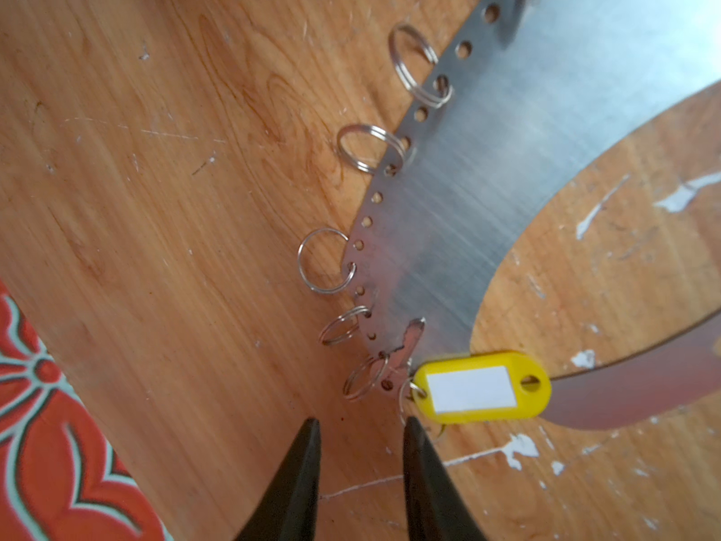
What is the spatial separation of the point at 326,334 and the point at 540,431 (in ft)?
0.305

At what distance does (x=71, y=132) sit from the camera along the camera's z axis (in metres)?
0.171

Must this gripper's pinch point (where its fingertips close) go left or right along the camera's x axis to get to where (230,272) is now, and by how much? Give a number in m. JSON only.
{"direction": "left", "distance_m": 0.066}

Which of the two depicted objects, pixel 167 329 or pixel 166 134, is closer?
pixel 166 134

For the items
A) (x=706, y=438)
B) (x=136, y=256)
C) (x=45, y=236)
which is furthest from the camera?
(x=45, y=236)

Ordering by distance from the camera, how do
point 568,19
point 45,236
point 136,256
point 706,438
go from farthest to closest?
point 45,236 > point 136,256 > point 706,438 > point 568,19

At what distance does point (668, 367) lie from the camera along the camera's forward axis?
9.2 centimetres

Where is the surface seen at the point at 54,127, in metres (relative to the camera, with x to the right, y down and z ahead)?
(-0.181, -0.079, 0.176)

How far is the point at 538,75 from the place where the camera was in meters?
0.082

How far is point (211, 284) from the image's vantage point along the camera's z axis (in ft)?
0.540

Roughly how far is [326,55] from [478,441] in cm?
15.2

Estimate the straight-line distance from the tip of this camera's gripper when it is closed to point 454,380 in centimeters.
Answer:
4.5

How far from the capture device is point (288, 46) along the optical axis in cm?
10.6

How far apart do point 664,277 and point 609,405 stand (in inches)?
1.72

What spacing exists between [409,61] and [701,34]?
0.069 meters

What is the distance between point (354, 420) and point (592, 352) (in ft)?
0.348

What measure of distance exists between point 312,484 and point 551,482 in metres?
0.100

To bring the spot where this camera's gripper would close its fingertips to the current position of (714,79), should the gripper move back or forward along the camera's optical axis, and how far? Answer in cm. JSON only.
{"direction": "back", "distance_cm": 2.6}

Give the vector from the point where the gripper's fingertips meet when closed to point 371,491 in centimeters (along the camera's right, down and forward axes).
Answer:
(0.7, 6.4, 7.2)

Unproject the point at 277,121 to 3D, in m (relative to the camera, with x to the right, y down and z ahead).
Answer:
(-0.033, -0.055, 0.117)

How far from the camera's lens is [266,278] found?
147 mm

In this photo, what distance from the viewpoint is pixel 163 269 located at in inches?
6.99

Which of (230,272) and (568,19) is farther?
(230,272)

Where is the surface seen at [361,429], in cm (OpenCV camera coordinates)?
(0.0, 7.4, 15.5)

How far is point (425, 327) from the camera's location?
121 mm

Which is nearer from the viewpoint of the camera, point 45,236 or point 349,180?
point 349,180

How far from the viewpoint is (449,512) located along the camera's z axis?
0.063 meters
